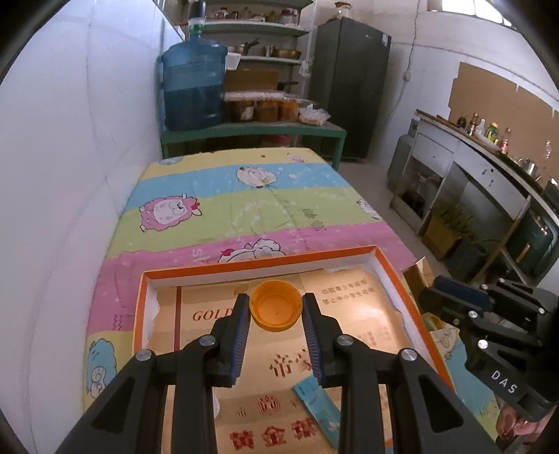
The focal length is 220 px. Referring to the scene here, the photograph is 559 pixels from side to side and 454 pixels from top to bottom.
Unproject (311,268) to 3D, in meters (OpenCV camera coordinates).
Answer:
(0.044, 0.030, 0.266)

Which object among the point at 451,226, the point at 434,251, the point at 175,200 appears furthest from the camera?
the point at 434,251

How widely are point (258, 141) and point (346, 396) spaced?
4.503ft

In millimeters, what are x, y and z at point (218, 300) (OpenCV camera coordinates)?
(-64, 63, 228)

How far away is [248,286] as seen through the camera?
24.6 centimetres

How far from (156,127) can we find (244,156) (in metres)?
0.40

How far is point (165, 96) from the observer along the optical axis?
0.61m

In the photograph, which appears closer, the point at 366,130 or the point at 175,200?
the point at 175,200

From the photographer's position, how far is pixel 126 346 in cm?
17.1

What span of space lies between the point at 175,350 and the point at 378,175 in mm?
2127

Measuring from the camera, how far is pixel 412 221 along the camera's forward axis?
124.1 centimetres

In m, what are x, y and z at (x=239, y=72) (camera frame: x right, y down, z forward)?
(-0.161, -0.741, 0.695)

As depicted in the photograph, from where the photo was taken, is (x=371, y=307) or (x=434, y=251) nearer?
(x=371, y=307)

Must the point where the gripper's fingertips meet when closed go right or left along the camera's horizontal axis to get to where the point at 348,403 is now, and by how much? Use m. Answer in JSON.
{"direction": "right", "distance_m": 0.022}

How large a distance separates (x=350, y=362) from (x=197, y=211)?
33.9cm

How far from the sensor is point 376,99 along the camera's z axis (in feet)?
5.12

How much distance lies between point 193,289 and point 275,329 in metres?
0.15

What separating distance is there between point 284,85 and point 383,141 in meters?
1.15

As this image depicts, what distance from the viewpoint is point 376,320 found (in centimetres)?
22.1

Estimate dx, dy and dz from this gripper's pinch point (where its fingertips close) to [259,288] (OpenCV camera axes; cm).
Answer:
(-1.0, -0.9, -0.8)

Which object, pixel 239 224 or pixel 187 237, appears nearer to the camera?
pixel 187 237

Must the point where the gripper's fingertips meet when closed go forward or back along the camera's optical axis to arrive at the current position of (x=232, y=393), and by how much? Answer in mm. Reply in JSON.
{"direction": "forward", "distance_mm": 25}

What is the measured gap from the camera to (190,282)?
233 millimetres

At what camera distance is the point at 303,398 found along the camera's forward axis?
0.495ft

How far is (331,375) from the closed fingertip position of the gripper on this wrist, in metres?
0.07

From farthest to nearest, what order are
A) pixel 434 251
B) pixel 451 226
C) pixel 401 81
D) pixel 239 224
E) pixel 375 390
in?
pixel 401 81, pixel 434 251, pixel 451 226, pixel 239 224, pixel 375 390

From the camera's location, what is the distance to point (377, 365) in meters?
0.07
